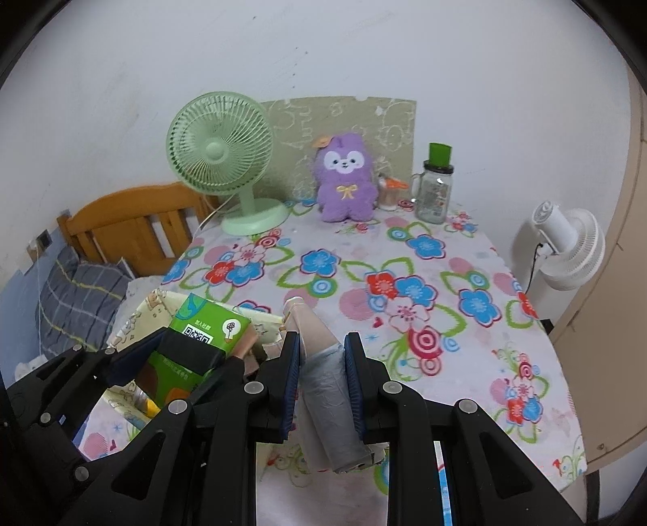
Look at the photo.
Q1. The surface at <303, 224> — depth?
A) 31.8 cm
B) 57.4 cm
C) 9.8 cm
D) 17.6 cm
A1. B

Q2. Distance from camera: which is greater, the surface at <306, 115> or the surface at <368, 396>?
A) the surface at <368, 396>
B) the surface at <306, 115>
A2. B

Q3. What's the spatial distance between the surface at <341, 452> and the surface at <268, 403>?
A) 4.5 cm
B) 2.8 cm
A3. A

Q4. What's the range from the camera to the surface at <268, 403>?
A) 7.6 cm
B) 11.0 cm
A4. A

Q5. Depth to the surface at <341, 452>, please.
A) 8.9 cm
B) 13.9 cm
A5. A

Q6. Quick check: how far is the surface at <463, 272> from the surface at <435, 155>?
A) 13.5 cm
B) 26.2 cm
C) 6.9 cm
A6. B

